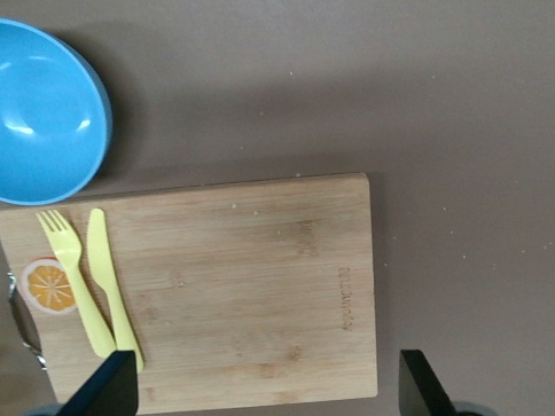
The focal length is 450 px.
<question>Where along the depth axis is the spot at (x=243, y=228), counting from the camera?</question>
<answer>Approx. 39.3 cm</answer>
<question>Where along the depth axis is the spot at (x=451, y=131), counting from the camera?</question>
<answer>Approx. 36.8 cm</answer>
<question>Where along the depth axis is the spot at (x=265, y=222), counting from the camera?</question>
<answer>Approx. 39.1 cm</answer>
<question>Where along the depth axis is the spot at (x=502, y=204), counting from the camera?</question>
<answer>Approx. 39.0 cm</answer>
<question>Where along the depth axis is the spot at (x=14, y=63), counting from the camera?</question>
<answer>Approx. 33.8 cm</answer>
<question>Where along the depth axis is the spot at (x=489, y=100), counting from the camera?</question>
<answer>Approx. 35.7 cm</answer>
